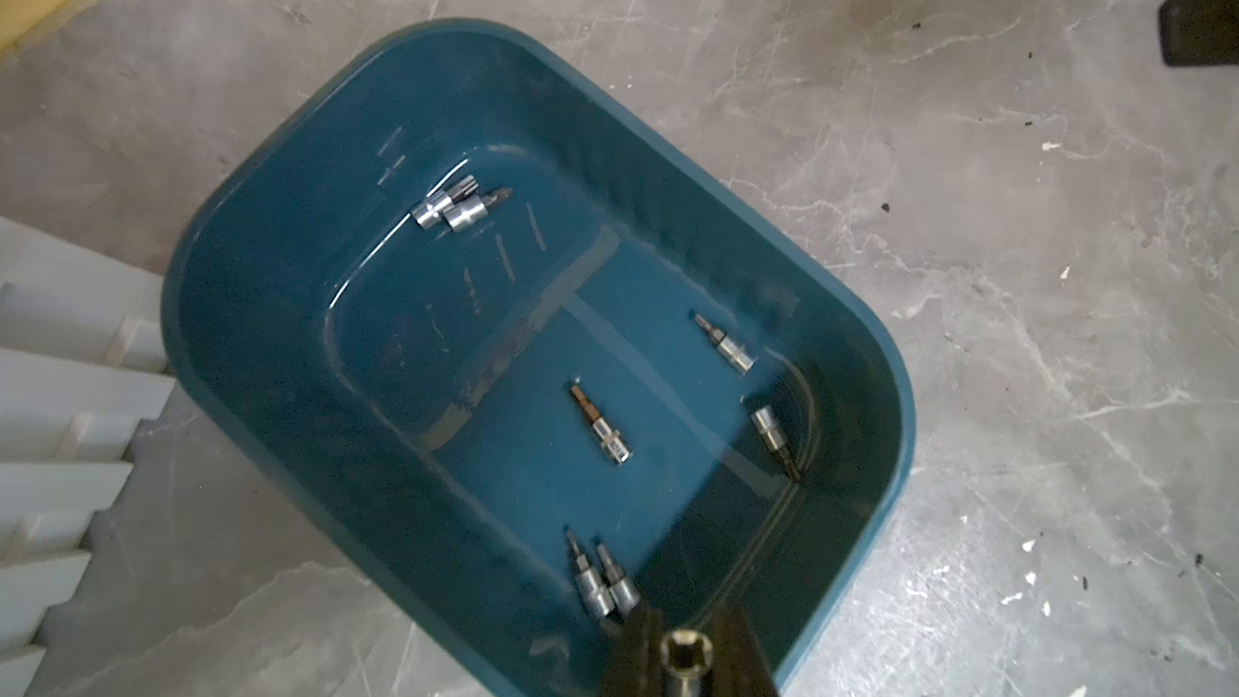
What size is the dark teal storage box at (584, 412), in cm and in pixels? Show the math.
Actual span: about 24.2 cm
Endpoints: (278, 131), (819, 627)
Apparent span = sqrt((819 - 278)^2 + (627 - 131)^2) = 734 px
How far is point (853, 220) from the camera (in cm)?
25.6
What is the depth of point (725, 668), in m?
0.08
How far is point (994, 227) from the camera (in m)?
0.26
